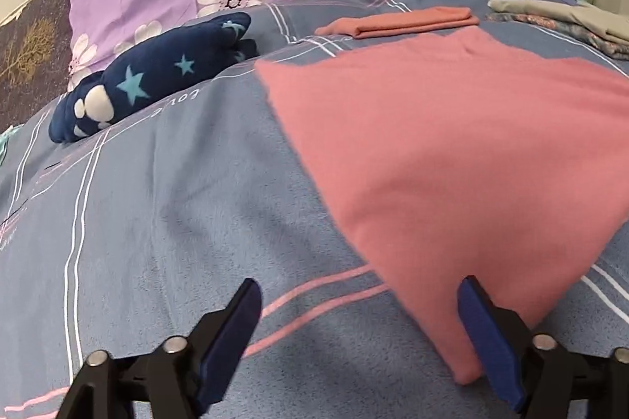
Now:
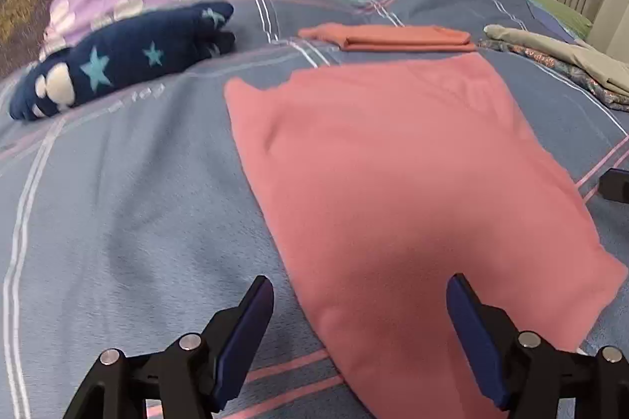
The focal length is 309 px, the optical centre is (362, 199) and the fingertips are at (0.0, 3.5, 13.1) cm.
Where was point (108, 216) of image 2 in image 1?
[163, 193]
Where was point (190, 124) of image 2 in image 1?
[229, 114]
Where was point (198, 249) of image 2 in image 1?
[244, 204]
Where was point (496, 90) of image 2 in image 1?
[499, 55]
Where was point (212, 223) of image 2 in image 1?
[255, 184]
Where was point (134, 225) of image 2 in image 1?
[188, 196]
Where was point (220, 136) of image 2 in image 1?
[257, 120]
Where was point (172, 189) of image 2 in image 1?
[218, 164]
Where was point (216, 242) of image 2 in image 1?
[259, 198]
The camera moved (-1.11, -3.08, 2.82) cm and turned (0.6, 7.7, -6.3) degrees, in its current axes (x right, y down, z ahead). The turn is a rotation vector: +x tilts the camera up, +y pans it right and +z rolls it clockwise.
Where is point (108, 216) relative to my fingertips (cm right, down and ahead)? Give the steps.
Match in image 1: (163, 193)
Lens distortion: too large to triangulate
Estimated depth ≈ 14.3 cm
Right of the camera ≈ -15.7 cm
Down from the camera ≈ 1.0 cm
Offset = (right, down, depth) - fingertips = (-15.7, 1.0, 14.3) - (0.0, 3.5, 13.1) = (-15.7, -2.5, 1.2) cm
Between the fingers? no
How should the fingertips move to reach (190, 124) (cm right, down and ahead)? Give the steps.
Match in image 1: (229, 114)
Lens distortion: significant, but it mostly cancels in the depth
With the camera's turn undone = (229, 114) rotated by (-0.6, -7.7, 6.3) degrees = (188, 94)
Shift in y = 94 - 124 = -30 px
Pixels from centre = 94 - 199 = -105 px
Depth = (focal length × move down - pixels from centre × move ahead) / shift = (309 × (-3.08) - (-105) × 2.82) / (-30) = (-951.72 - (-296.1)) / (-30) = -655.62 / (-30) = 21.9 cm
Right of the camera ≈ -14.0 cm
Down from the camera ≈ -6.2 cm
Offset = (right, down, depth) - fingertips = (-14.0, -6.2, 21.9) - (0.0, 3.5, 13.1) = (-14.0, -9.7, 8.8) cm
Between the fingers? no
